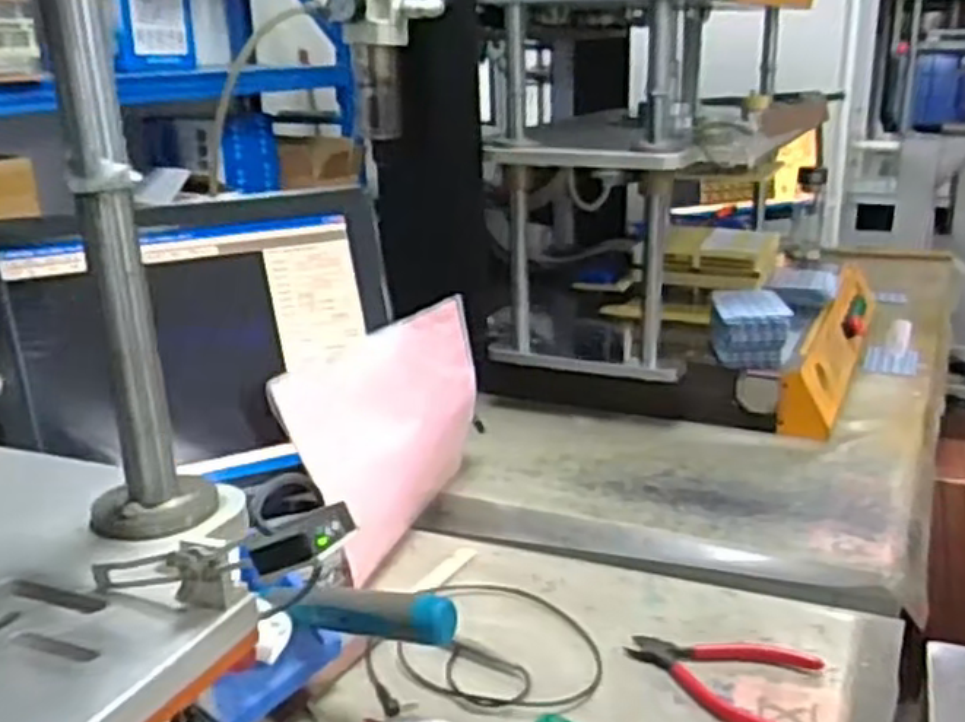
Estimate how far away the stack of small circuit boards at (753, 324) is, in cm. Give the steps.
Edges: (710, 332), (797, 332)
True size ≈ 11.1 cm
Size in pixels = 797 - 710 = 87 px
Focal length ≈ 970 px
Depth = focal length * true size / size in pixels = 970 * 11.1 / 87 = 123.8 cm
